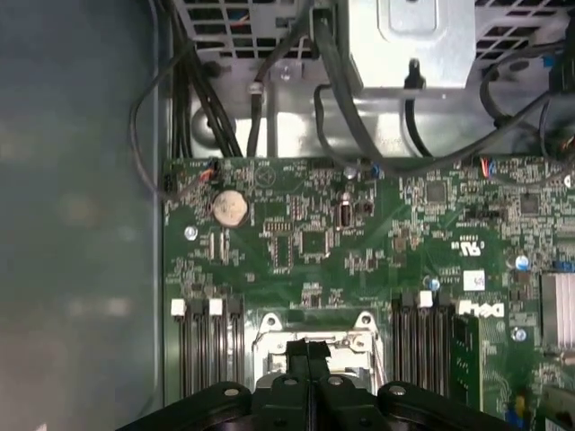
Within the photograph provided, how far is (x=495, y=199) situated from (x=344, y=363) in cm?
13.5

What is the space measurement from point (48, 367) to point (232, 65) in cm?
19.2

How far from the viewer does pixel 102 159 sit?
14.5 centimetres

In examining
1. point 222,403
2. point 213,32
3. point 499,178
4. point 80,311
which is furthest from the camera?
point 499,178

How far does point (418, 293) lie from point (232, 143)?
142mm

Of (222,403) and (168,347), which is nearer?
(222,403)

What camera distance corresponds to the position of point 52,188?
112mm

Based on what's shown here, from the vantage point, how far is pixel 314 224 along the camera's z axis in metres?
0.213

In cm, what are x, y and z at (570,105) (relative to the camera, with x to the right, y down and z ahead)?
(18.7, -7.5, 23.1)

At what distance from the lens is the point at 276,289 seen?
211 millimetres

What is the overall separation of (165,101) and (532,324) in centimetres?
26.5

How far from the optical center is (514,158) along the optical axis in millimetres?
218

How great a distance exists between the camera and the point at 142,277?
0.609 feet

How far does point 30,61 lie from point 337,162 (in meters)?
0.151

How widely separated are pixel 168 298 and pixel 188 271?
0.064 ft

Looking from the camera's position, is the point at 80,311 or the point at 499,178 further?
the point at 499,178

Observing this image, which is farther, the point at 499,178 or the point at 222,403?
the point at 499,178

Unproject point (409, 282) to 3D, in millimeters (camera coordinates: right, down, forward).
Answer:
(73, 38, 214)

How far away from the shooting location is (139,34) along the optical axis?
0.184 m

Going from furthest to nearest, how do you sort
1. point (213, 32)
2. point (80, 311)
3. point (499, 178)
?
1. point (499, 178)
2. point (213, 32)
3. point (80, 311)

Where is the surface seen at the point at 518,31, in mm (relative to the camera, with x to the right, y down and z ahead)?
(127, -103, 193)

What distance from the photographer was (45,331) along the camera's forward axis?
10.7 centimetres

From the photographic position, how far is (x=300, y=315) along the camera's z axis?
0.211 meters
